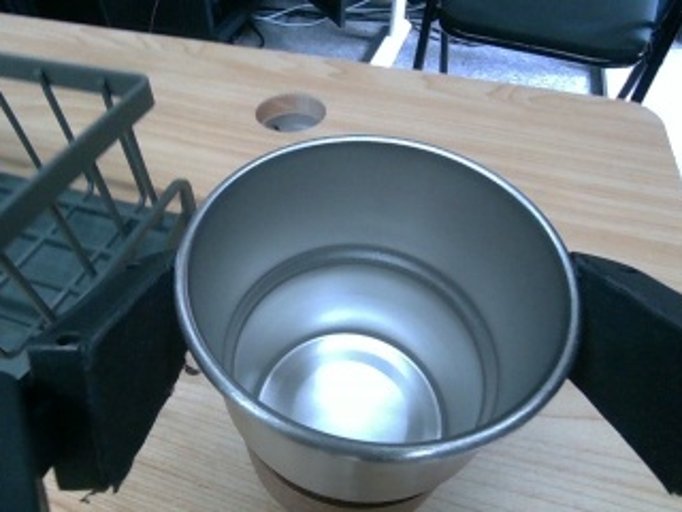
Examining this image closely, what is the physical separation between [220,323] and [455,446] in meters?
0.059

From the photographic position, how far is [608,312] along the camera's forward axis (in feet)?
0.258

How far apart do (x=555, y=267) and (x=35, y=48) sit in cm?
46.7

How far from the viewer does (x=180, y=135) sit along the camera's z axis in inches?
12.15

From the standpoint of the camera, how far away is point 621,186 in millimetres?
277

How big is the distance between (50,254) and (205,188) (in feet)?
0.324

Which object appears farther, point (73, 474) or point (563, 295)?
point (563, 295)

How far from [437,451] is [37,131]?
0.349 meters

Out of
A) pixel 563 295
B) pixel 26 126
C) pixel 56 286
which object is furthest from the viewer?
pixel 26 126

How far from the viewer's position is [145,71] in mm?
365

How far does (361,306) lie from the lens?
0.472 ft

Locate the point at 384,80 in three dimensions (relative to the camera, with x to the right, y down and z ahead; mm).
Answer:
(33, -136, 358)

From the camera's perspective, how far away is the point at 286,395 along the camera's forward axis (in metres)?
0.138

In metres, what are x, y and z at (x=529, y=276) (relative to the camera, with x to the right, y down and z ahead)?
(0.040, 0.004, 0.099)

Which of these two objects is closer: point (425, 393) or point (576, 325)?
point (576, 325)

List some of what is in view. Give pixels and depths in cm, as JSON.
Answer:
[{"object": "steel cup", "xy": [374, 353], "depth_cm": 14.8}]

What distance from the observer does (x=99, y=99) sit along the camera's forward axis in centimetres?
33.8

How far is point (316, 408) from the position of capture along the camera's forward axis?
5.34 inches
